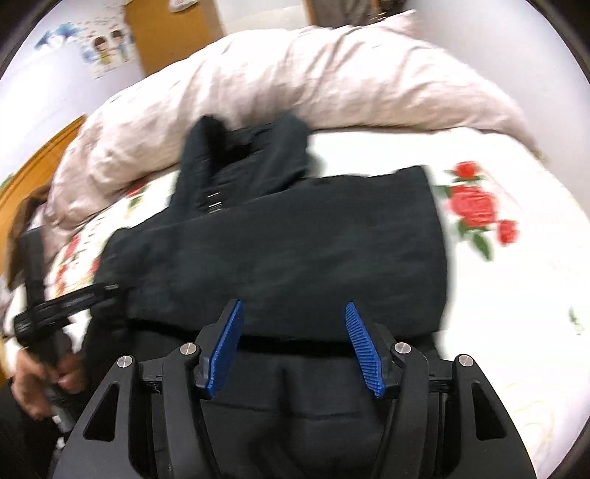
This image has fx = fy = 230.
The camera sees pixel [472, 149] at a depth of 296 mm.
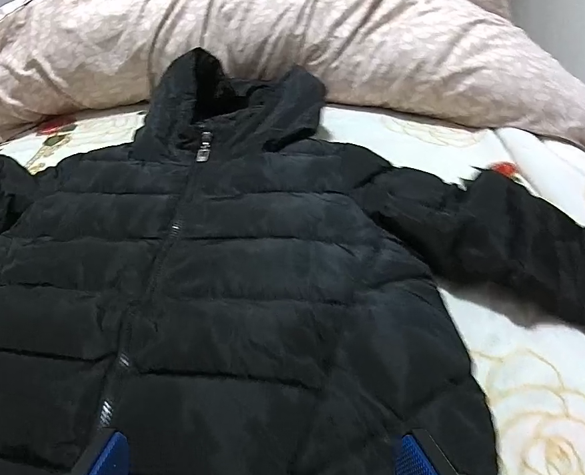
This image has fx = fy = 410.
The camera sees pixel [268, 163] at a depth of 468 mm.
